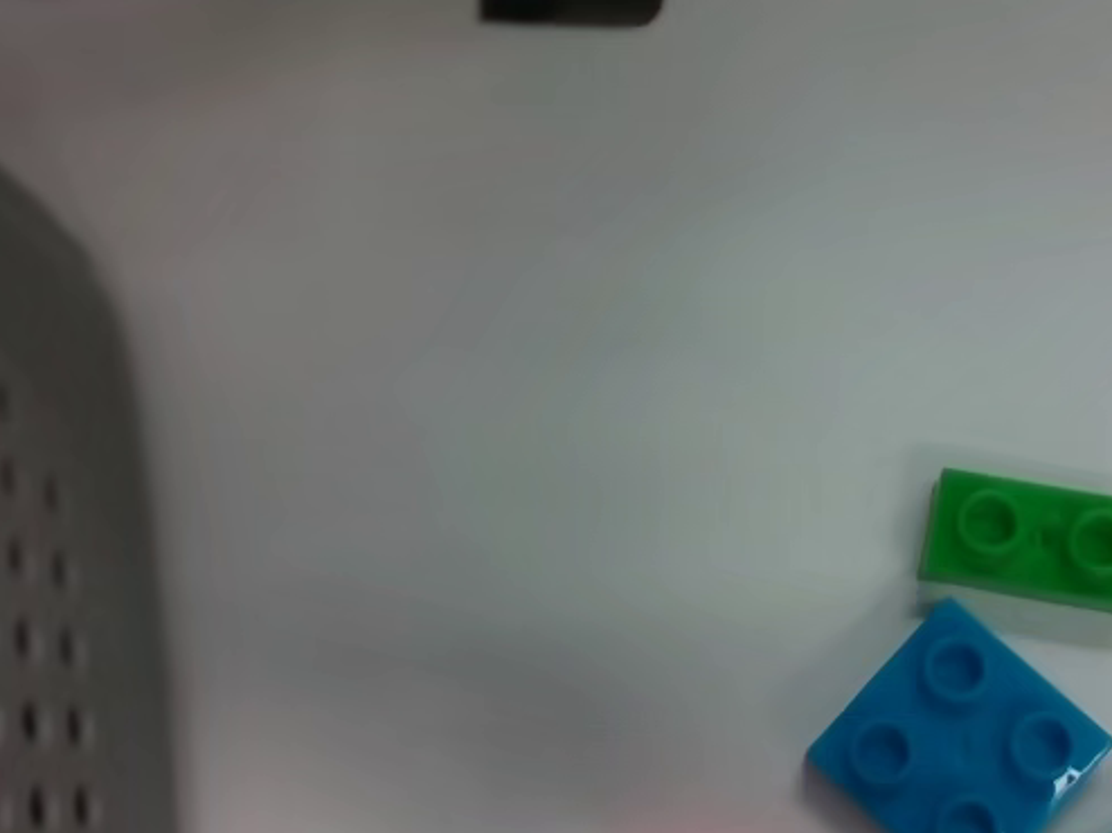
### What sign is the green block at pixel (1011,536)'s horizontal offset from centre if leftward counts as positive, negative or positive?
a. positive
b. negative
b. negative

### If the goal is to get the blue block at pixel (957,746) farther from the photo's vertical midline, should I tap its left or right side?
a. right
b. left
b. left

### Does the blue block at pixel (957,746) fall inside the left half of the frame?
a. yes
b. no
b. no

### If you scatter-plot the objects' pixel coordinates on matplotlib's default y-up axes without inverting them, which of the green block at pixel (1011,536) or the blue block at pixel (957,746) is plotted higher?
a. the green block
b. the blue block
b. the blue block

